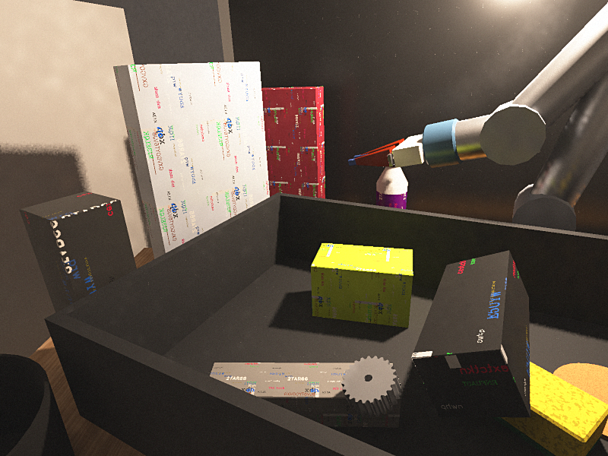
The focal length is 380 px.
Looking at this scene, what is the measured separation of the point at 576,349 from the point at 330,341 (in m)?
0.288

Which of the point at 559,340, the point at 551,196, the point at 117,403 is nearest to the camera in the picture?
the point at 117,403

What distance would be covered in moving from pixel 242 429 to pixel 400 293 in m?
0.281

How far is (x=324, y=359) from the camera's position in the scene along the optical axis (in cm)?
44.5

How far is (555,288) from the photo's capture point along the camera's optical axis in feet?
1.614

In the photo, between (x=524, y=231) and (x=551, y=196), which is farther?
(x=551, y=196)

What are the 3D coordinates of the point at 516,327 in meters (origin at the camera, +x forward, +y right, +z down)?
(0.349, 0.196, 0.092)

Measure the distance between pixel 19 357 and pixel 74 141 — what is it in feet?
1.768

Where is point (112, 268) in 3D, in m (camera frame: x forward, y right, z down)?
(0.399, -0.202, 0.043)

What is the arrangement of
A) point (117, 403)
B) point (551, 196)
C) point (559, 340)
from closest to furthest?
point (117, 403)
point (559, 340)
point (551, 196)

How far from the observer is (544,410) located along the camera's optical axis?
12.71 inches

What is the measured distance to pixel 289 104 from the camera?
68.8 cm

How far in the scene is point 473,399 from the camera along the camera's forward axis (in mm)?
314

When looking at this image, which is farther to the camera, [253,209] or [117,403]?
[253,209]

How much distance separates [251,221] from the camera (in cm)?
58.2

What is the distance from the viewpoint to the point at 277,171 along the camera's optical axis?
746mm

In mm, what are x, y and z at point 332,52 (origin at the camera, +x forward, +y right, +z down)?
(766, 58, -356)

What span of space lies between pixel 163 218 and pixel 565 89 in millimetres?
546

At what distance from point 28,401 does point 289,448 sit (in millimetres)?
275

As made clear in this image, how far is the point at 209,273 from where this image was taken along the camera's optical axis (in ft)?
1.686

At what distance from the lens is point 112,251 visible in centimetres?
39.5

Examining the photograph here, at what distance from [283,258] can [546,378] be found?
43.1 centimetres
